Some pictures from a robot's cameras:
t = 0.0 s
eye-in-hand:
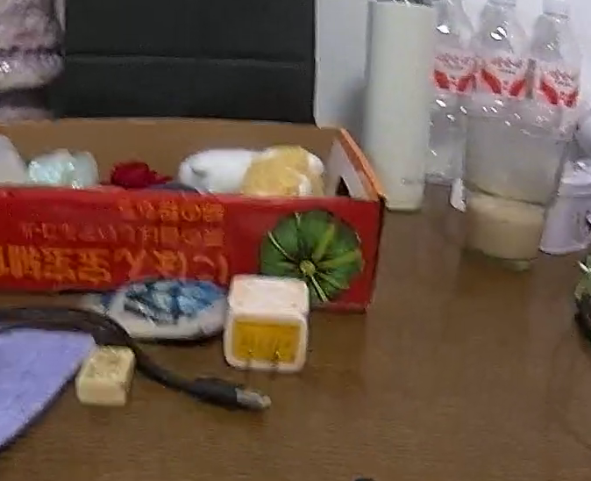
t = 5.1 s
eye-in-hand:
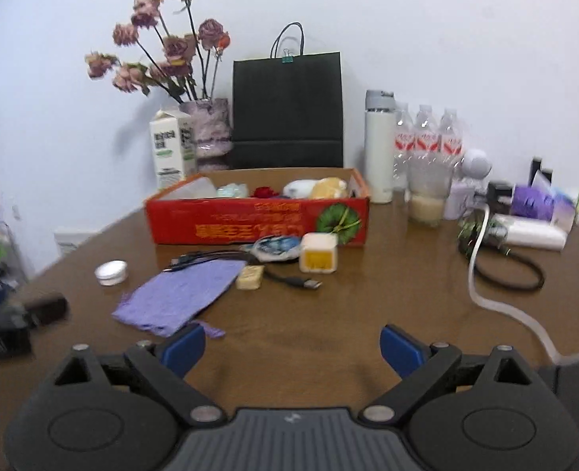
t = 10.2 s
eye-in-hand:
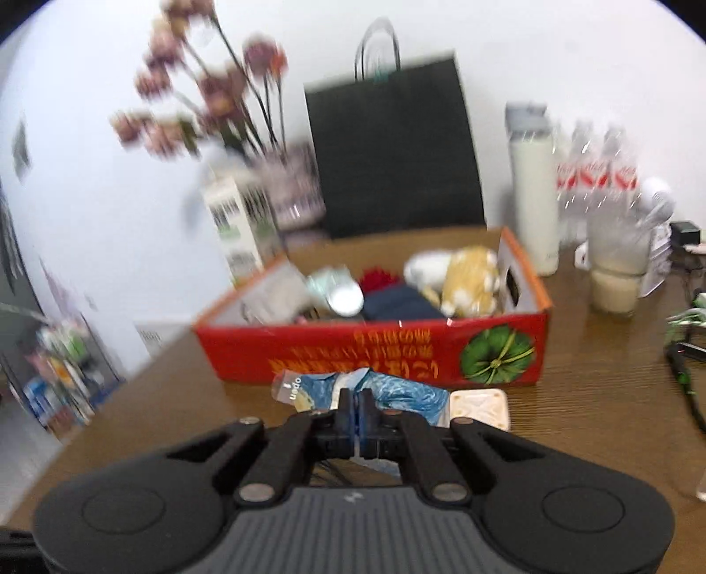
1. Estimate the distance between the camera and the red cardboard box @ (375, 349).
Approx. 0.253 m
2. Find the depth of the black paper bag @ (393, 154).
Approx. 0.445 m
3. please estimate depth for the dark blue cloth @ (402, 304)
Approx. 0.329 m
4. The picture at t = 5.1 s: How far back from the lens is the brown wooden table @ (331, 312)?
Approx. 0.265 m
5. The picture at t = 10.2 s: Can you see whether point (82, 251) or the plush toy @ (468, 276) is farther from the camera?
Point (82, 251)
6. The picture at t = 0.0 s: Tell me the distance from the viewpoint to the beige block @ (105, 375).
Approx. 0.278 m
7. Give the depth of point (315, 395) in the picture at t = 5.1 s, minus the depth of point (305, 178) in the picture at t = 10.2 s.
-0.343 m
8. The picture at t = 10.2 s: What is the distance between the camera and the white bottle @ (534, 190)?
Approx. 0.353 m
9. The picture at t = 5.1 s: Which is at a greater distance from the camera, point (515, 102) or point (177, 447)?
Point (515, 102)
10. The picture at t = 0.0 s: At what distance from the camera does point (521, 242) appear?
Approx. 0.473 m
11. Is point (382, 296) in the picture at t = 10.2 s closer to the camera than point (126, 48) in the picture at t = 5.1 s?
Yes
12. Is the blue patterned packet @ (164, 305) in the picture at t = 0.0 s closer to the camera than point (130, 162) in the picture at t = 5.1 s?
Yes
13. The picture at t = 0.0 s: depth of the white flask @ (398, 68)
Approx. 0.559 m
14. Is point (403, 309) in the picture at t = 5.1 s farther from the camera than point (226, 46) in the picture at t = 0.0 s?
No
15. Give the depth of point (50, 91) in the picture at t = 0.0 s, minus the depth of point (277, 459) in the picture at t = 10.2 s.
0.590 m
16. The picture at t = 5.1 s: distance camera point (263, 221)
Approx. 0.388 m
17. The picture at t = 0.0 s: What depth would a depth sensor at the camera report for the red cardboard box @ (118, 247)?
Approx. 0.361 m
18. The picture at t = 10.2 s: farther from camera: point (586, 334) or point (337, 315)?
Point (337, 315)
